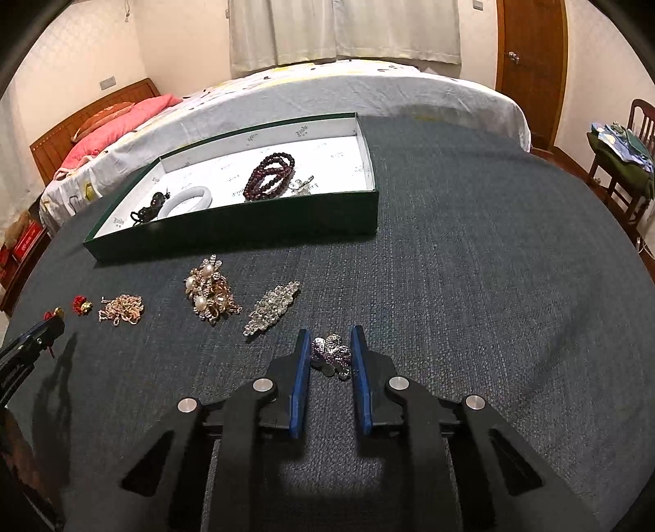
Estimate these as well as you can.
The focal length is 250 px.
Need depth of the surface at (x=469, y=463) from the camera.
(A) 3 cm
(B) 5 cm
(B) 5 cm
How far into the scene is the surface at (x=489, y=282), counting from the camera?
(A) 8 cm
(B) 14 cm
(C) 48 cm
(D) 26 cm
(B) 14 cm
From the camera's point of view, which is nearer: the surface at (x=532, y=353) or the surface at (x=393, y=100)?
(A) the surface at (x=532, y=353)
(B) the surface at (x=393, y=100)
(A) the surface at (x=532, y=353)
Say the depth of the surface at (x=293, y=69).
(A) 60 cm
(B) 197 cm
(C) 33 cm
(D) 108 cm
(D) 108 cm
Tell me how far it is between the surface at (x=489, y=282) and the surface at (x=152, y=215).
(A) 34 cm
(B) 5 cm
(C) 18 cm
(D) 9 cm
(A) 34 cm
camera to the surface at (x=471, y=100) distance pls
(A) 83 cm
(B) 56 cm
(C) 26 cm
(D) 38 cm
(D) 38 cm
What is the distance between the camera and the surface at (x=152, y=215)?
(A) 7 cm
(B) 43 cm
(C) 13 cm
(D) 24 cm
(D) 24 cm
